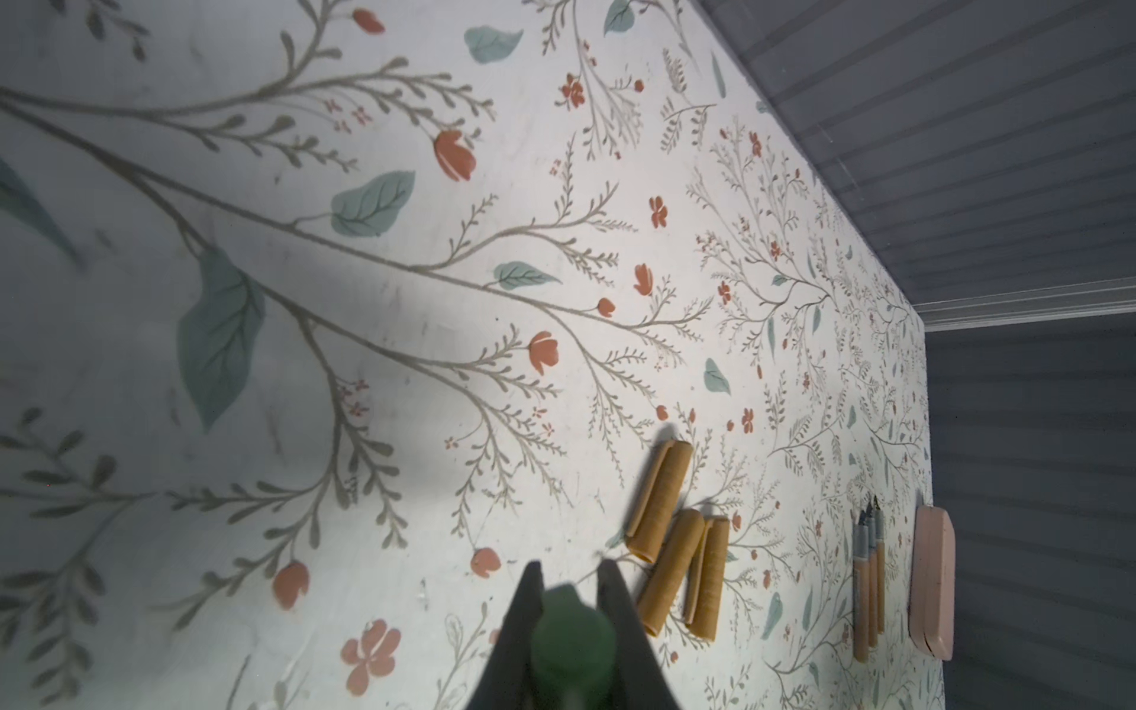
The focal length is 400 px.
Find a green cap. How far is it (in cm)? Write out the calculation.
Location: (574, 634)
Edge pixels: (531, 647), (615, 647)
Span in the image = 615 − 531 = 84 px
Real span ≈ 1.4 cm
Distance = focal length × real span ÷ span in the image = 400 × 1.4 ÷ 84 = 6.7 cm
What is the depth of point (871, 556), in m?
0.382
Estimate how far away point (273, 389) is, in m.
0.103
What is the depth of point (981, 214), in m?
0.466
